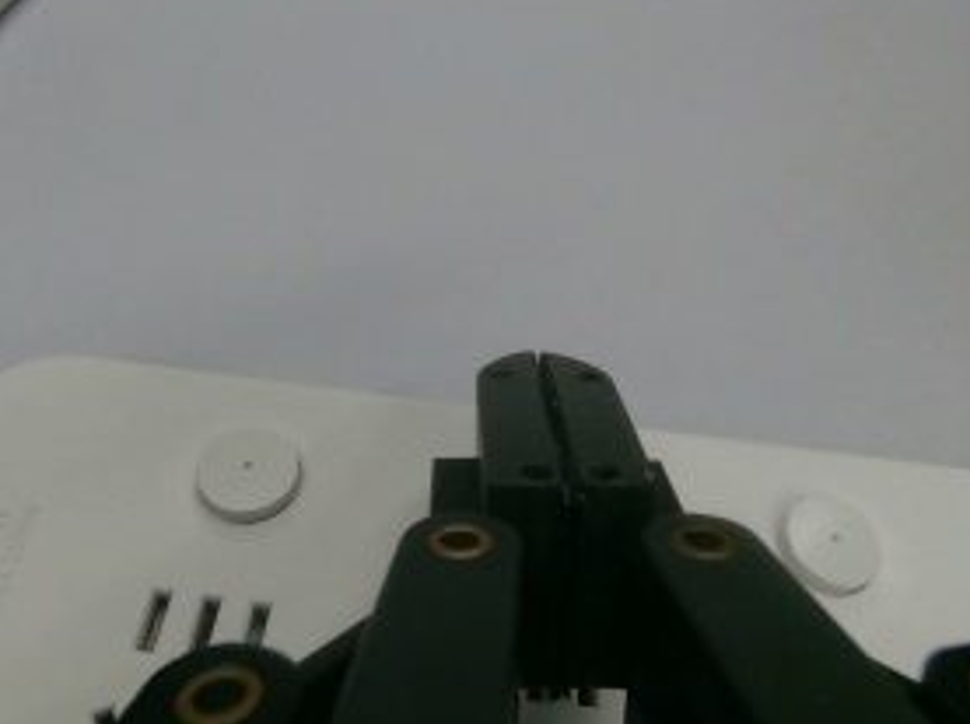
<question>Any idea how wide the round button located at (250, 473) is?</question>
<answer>0.014 meters</answer>
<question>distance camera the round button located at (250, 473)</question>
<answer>0.106 meters</answer>
